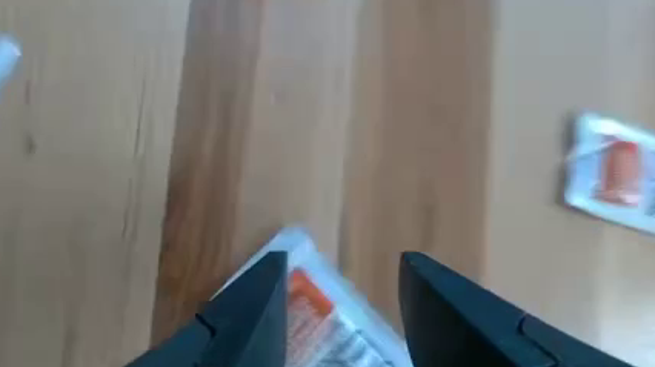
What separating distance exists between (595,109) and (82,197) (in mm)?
146

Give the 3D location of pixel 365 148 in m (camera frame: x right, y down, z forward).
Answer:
(0.009, -0.009, 0.128)

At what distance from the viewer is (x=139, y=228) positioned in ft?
0.354

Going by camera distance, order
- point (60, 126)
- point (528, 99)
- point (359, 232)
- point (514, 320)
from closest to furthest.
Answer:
point (514, 320) → point (60, 126) → point (359, 232) → point (528, 99)

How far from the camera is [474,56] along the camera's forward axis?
14.2cm

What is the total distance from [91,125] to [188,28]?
0.031 m

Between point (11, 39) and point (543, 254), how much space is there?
14.5 centimetres

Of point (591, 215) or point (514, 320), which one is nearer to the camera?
point (514, 320)

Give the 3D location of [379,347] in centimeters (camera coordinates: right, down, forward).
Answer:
(1.3, 4.1, 12.6)

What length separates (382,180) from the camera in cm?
12.9

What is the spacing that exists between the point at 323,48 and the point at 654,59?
11.4 cm

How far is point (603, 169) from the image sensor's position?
0.156m

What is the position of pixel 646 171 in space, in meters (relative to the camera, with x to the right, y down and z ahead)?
(0.100, -0.004, 0.162)

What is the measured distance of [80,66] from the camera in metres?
0.105

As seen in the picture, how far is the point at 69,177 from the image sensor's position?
0.339 feet

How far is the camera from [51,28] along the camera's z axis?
0.340 ft

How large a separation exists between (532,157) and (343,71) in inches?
2.44

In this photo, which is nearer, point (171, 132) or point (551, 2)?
point (171, 132)

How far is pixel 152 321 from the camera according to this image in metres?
0.108

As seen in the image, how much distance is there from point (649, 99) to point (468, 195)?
76 mm

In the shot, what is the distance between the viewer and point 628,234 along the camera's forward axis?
15.8 centimetres

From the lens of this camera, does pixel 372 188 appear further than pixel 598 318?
No

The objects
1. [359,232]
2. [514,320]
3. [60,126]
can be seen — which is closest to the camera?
[514,320]
